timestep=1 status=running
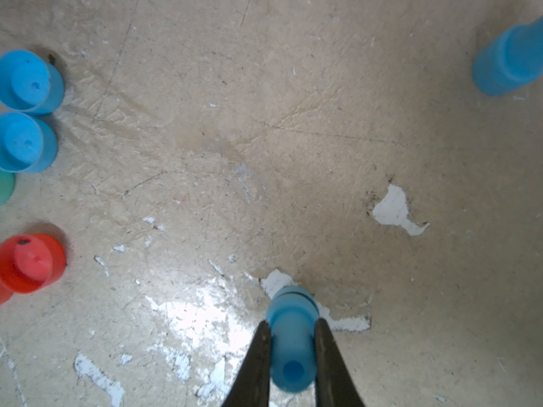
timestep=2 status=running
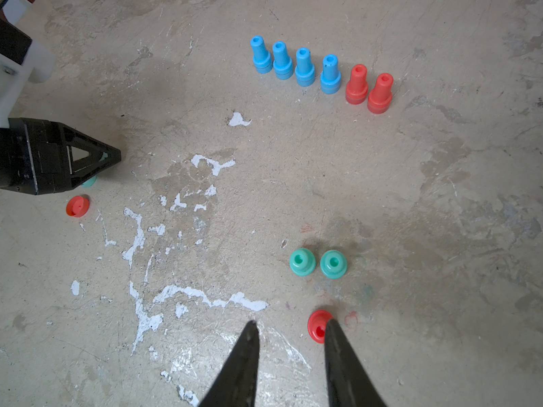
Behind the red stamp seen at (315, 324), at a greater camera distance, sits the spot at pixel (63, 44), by 262 mm.
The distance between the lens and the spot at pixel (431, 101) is 258 mm.
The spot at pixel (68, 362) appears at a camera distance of 268 mm.
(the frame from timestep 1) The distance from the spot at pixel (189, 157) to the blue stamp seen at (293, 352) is 96 mm.
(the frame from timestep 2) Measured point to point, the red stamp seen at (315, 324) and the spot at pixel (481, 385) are 146 mm apart.
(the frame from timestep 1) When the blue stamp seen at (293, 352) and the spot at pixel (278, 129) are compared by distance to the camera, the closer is the blue stamp seen at (293, 352).
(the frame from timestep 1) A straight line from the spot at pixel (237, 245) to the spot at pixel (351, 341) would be 78 mm long.
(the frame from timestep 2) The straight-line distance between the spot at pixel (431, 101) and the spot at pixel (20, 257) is 549 mm.
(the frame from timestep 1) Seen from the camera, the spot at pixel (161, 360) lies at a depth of 125 mm.
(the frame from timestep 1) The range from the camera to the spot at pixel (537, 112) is 113 mm.
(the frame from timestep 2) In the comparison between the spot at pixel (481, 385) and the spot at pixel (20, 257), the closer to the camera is the spot at pixel (481, 385).
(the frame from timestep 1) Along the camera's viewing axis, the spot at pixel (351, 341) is 121 mm out.
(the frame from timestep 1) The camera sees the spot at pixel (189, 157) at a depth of 121 mm.
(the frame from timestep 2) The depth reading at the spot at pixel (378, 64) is 289 mm.
